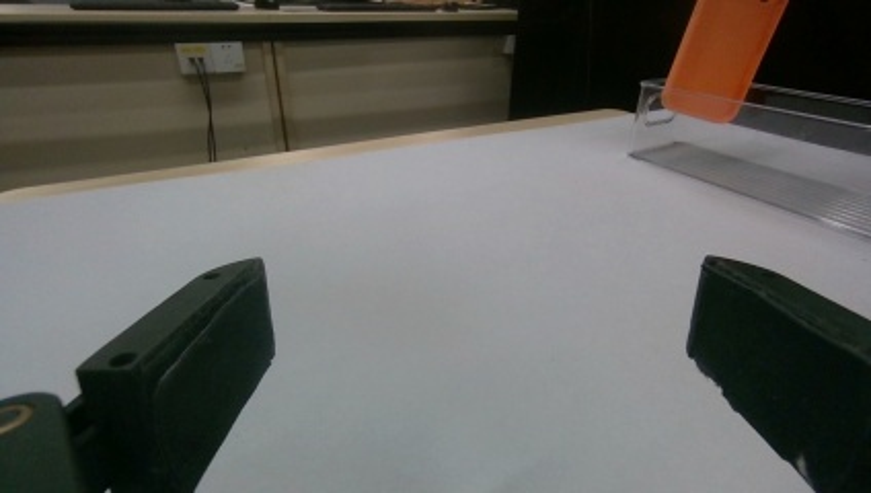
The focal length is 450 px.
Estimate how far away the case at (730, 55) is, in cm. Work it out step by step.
Physical size ≈ 7.2 cm
Endpoints: (682, 37), (758, 67)
Apparent size = √((758 - 682)² + (67 - 37)²) = 82 px
Distance from the camera = focal length × physical size / apparent size = 450 × 7.2 / 82 = 39.5 cm
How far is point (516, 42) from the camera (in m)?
1.39
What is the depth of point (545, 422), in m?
0.18
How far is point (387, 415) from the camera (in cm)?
17.9
